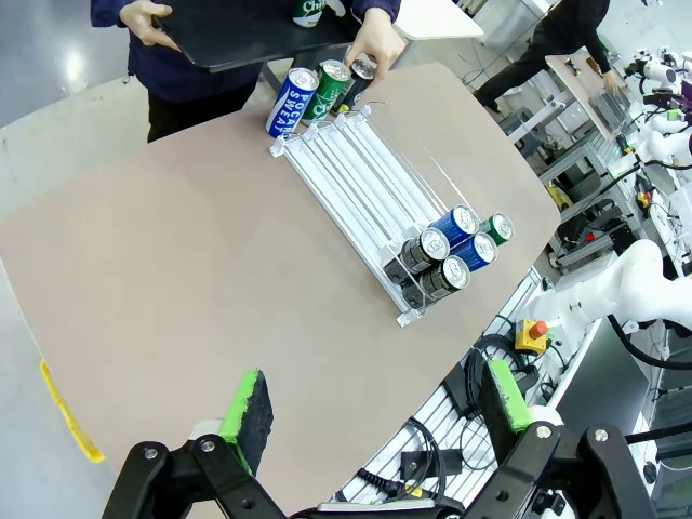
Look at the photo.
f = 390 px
(1) Can you estimate how far the point at x=251, y=228 is from the point at x=576, y=360? I need it in cm.
Solution: 94.9 cm
(2) Compare the depth of the point at x=590, y=382 and the point at x=251, y=228. Which is farther?
Solution: the point at x=590, y=382
(3) Which one is less deep in the scene, the point at x=576, y=360 or the point at x=396, y=491?
Solution: the point at x=396, y=491
(4) how far away is the point at x=393, y=135 from the camera in this shot
I need it in cm.
Solution: 80.9 cm
(5) From the viewpoint of this shot, is the point at x=449, y=238 under 26 cm away?
Solution: no
(6) Find the distance between the point at x=358, y=49 and the point at x=393, y=135. I need it in cm.
Solution: 22.3 cm
(7) Would you say the point at x=358, y=49 lies more than 140 cm from where the camera is?
Solution: no
(8) What's the distance between the point at x=590, y=382 and the point at x=396, y=491? I need it in cm.
Solution: 68.5 cm
